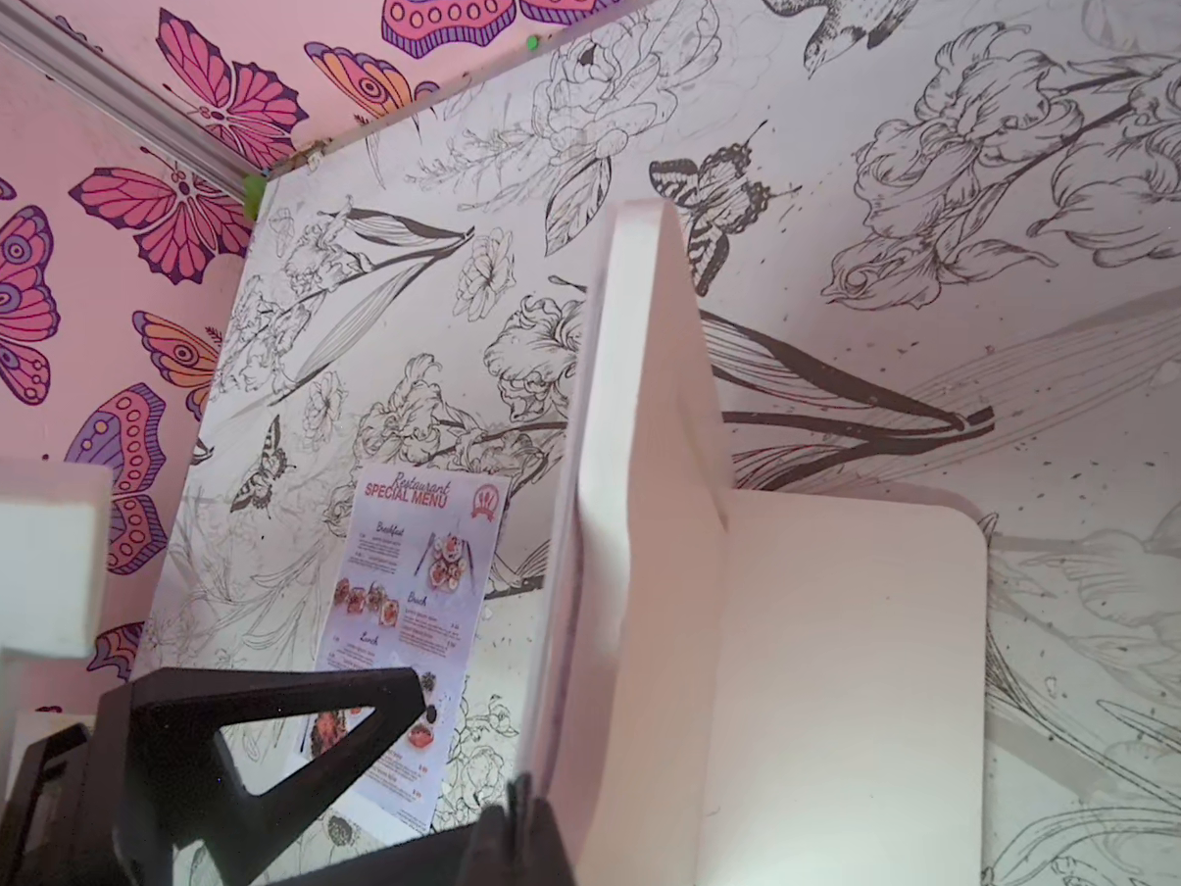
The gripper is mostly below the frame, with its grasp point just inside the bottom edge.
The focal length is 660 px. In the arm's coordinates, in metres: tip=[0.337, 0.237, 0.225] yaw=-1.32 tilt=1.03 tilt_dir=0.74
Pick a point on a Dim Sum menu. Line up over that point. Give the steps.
Dim Sum menu: at (426, 517)
Where the gripper would land: (858, 798)
Error right in the image: about -0.232 m
Error up in the image: about 0.149 m
Image right, in the arm's axes = (cos(yaw), sin(yaw)) = (cos(-1.32), sin(-1.32)) = (0.248, -0.969)
Image up, in the arm's axes = (-sin(yaw), cos(yaw)) = (0.969, 0.248)
Move = error right * image right + error up * image up = -0.232 * (0.248, -0.969) + 0.149 * (0.969, 0.248) = (0.087, 0.262) m
Goal = tip + move = (0.337, 0.237) + (0.087, 0.262) = (0.424, 0.499) m
Distance to move = sqrt(0.087^2 + 0.262^2) = 0.276 m
Lined up before the move (within 0.02 m)? 0.276 >= 0.02, so no
